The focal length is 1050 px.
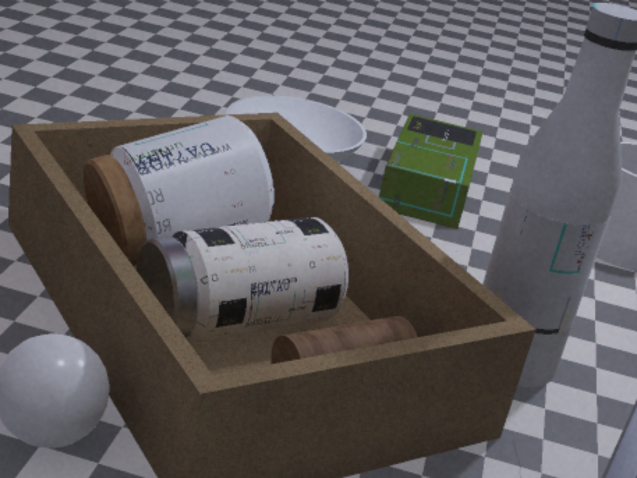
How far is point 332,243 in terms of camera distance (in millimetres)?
633

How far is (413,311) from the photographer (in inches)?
25.38

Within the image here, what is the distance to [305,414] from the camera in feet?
1.67

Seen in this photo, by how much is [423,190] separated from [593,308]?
16.1cm

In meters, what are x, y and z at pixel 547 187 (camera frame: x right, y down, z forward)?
(0.129, -0.029, 0.596)

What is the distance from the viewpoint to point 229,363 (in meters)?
0.62

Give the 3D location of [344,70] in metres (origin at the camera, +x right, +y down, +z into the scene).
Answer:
(0.029, -0.183, 1.139)

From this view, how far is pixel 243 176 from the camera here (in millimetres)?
640

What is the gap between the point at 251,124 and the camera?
0.77 meters

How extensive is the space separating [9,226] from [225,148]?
0.18 metres

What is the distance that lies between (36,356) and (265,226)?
17.5 centimetres

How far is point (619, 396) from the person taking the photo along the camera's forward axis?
66.4cm

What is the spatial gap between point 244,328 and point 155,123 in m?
0.19

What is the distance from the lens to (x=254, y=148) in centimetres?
64.6

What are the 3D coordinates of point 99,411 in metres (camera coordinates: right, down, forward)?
(-0.108, 0.086, 0.516)

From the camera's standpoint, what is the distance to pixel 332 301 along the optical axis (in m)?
0.63
